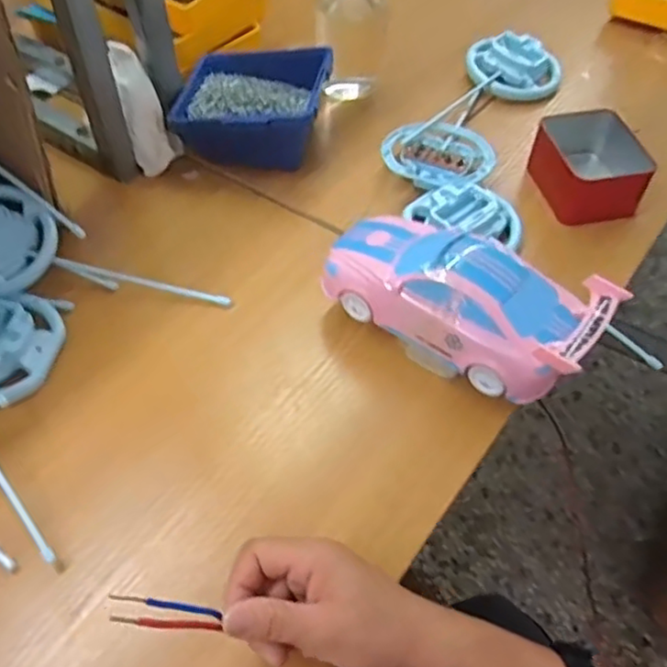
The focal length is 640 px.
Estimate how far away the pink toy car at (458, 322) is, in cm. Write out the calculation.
Endpoints: (324, 261), (589, 350)
Physical span ≈ 20.2 cm
Apparent span = √((589 − 324)² + (350 − 261)²) = 280 px
Distance = focal length × physical span / apparent span = 640 × 20.2 / 280 = 46.2 cm
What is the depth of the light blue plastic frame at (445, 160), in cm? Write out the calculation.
Endpoints: (383, 161), (492, 147)
Physical span ≈ 10.3 cm
Apparent span = √((492 − 383)² + (161 − 147)²) = 110 px
Distance = focal length × physical span / apparent span = 640 × 10.3 / 110 = 59.9 cm
